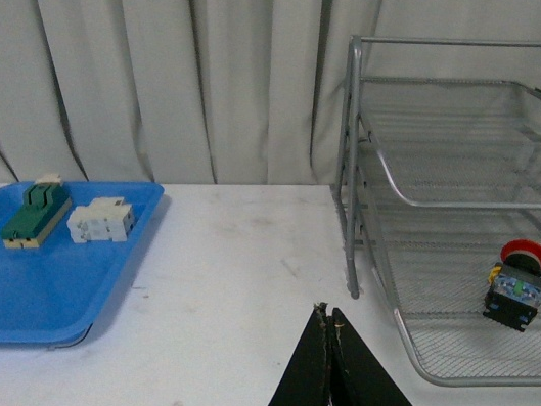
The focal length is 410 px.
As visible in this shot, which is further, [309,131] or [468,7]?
[309,131]

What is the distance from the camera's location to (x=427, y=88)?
0.58 m

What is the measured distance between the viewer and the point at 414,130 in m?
0.61

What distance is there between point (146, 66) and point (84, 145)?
0.18 meters

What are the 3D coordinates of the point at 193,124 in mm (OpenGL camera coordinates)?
(-120, 123, -650)

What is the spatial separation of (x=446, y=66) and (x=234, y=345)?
18.43 inches

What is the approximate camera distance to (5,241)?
0.55m

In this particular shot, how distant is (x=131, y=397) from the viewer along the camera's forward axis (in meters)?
0.35

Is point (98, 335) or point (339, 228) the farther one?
point (339, 228)

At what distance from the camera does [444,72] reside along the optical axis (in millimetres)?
575

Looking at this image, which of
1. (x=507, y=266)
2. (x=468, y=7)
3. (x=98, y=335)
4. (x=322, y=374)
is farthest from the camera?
(x=468, y=7)

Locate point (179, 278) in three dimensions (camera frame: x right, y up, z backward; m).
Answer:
(-0.111, -0.093, -0.500)

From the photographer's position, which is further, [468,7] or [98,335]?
[468,7]

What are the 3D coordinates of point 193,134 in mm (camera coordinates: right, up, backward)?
(-122, 109, -661)

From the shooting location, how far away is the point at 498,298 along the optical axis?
1.006 feet

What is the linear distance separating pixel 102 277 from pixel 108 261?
0.03 meters

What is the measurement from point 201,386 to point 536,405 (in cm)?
29.7

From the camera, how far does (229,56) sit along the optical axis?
1.938 ft

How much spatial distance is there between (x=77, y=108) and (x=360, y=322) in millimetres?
523

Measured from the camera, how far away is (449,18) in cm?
55.3

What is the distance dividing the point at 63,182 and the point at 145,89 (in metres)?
0.20

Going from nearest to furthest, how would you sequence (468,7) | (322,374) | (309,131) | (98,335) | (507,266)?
(322,374)
(507,266)
(98,335)
(468,7)
(309,131)

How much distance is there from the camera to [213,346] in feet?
1.33
